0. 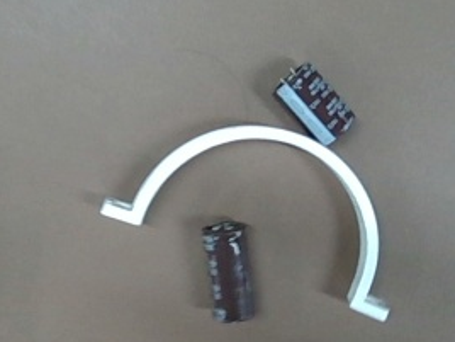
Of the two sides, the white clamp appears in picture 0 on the left.
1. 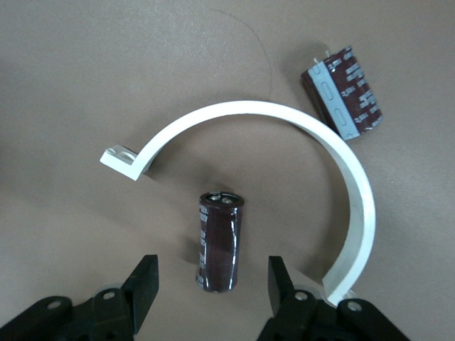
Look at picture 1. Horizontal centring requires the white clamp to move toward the left.
